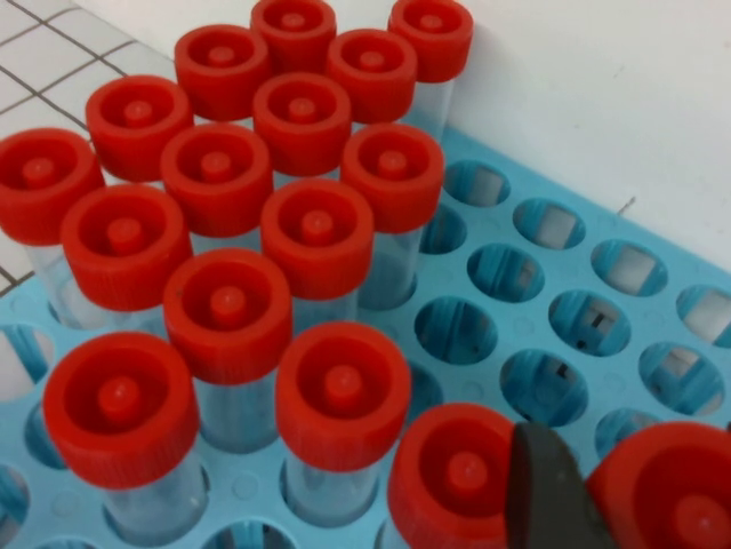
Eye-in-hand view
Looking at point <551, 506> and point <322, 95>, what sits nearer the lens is point <551, 506>.
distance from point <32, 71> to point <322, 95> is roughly 25.3 centimeters
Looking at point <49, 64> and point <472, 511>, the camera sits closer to point <472, 511>.
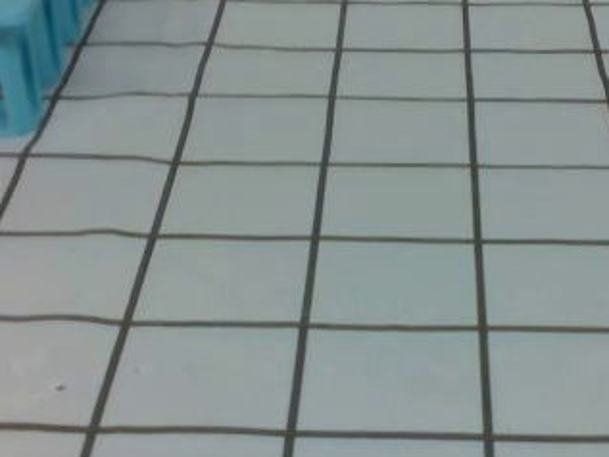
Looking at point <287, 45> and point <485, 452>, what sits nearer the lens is point <485, 452>.
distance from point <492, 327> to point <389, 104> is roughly 11.4 centimeters
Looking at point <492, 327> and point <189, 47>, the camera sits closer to point <492, 327>.
